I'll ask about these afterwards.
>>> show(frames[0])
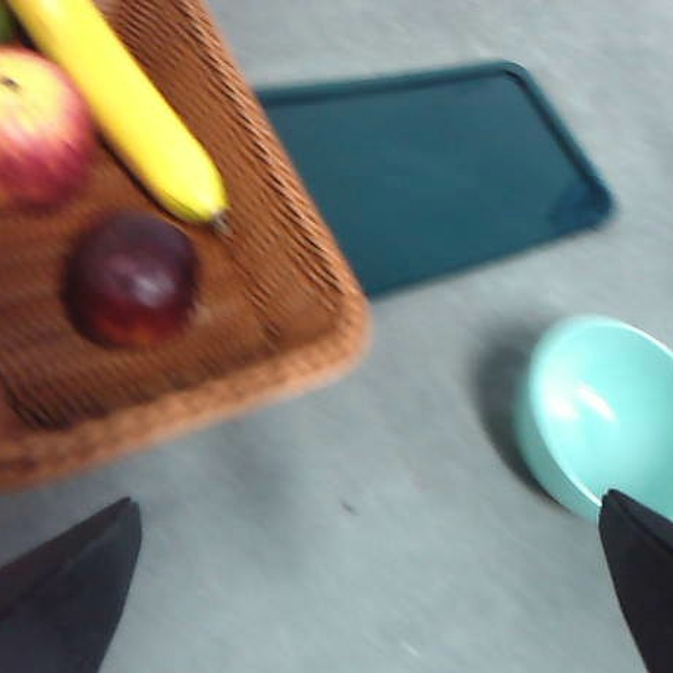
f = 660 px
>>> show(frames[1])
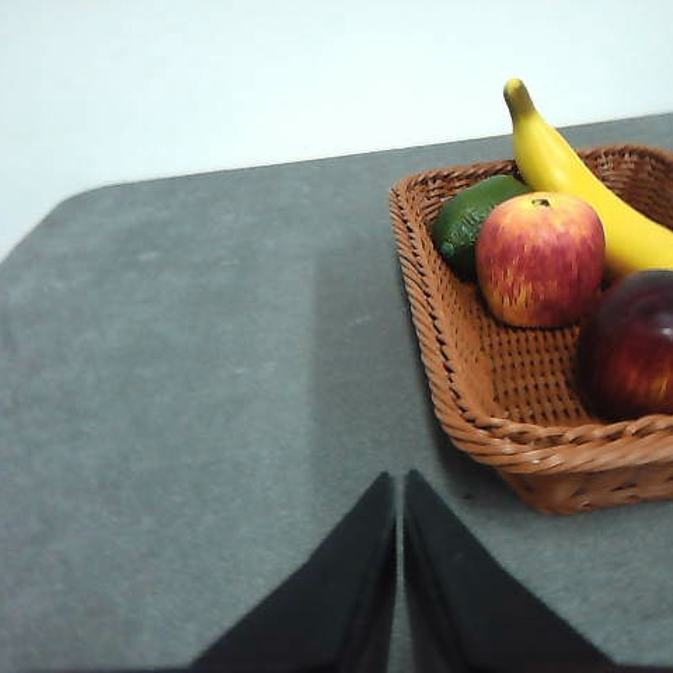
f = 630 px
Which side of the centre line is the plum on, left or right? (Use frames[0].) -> Left
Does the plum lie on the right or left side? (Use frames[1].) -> Right
